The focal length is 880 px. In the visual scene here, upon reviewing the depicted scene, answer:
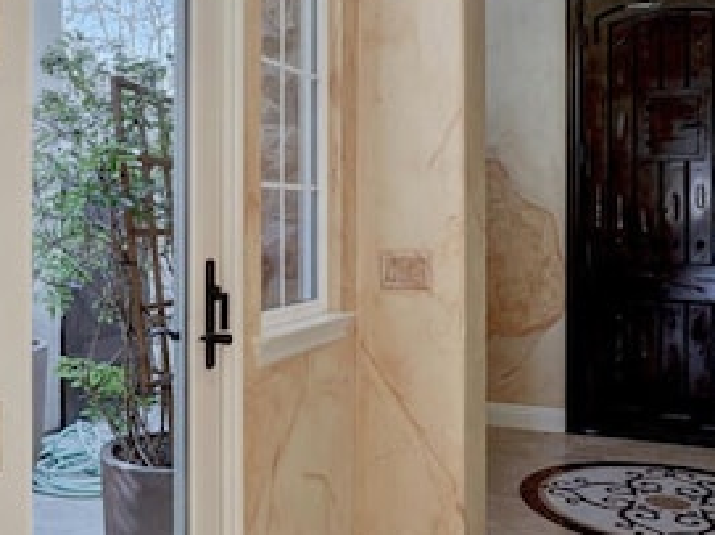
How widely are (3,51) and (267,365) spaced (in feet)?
3.87

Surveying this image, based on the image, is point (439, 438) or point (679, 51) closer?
point (439, 438)

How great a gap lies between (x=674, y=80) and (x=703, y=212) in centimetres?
73

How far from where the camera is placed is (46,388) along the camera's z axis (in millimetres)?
1633

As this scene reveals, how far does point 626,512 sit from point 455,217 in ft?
5.82

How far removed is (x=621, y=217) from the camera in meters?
5.05

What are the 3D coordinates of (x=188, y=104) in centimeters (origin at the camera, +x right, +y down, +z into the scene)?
(-40, -38, 201)

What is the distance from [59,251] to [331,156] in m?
1.30

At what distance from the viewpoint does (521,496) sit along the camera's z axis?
4081 mm

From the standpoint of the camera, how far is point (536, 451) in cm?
483

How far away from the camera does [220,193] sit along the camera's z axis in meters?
2.11

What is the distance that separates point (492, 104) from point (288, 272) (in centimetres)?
303

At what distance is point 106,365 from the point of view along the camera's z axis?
1875 mm

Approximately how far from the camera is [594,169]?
200 inches

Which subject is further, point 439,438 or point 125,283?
point 439,438

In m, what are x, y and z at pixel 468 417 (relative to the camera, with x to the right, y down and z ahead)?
(0.35, 0.49, 2.97)

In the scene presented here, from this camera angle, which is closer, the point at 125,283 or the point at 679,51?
the point at 125,283

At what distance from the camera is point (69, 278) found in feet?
5.68

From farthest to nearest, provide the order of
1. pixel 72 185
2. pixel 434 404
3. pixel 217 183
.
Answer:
pixel 434 404 > pixel 217 183 > pixel 72 185

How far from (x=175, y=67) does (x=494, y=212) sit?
357 centimetres

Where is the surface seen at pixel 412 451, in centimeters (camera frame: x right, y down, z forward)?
(17, 60, 297)

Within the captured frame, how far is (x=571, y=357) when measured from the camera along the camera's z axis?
5201 millimetres

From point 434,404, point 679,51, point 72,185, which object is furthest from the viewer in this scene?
point 679,51
